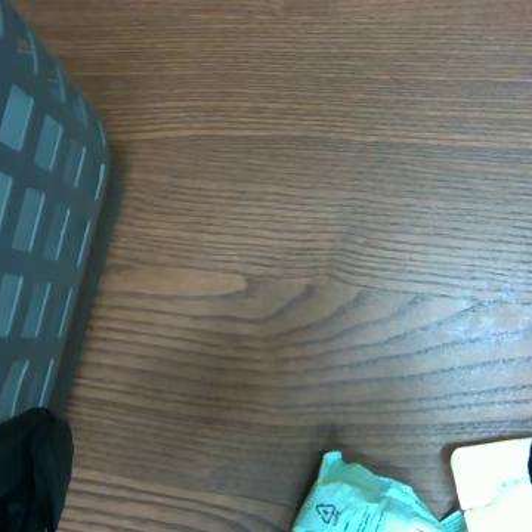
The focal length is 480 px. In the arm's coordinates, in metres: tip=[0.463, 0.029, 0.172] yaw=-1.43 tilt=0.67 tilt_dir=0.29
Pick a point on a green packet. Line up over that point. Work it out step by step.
Green packet: at (359, 501)
Going straight down, the gripper lands at: (332, 391)
Error right in the picture ≈ 0.014 m
Error up in the picture ≈ -0.051 m
Picture right, in the arm's axes = (cos(yaw), sin(yaw)) = (cos(-1.43), sin(-1.43)) = (0.140, -0.990)
Picture up, in the arm's axes = (-sin(yaw), cos(yaw)) = (0.990, 0.140)
Move = error right · picture right + error up · picture up = 0.014 · (0.140, -0.990) + (-0.051) · (0.990, 0.140) = (-0.049, -0.021) m
Target = tip + move = (0.463, 0.029) + (-0.049, -0.021) = (0.414, 0.008) m
Distance to move = √((-0.049)² + (-0.021)²) = 0.053 m
Already lined up (within 0.02 m)? 0.053 ≥ 0.02, so no
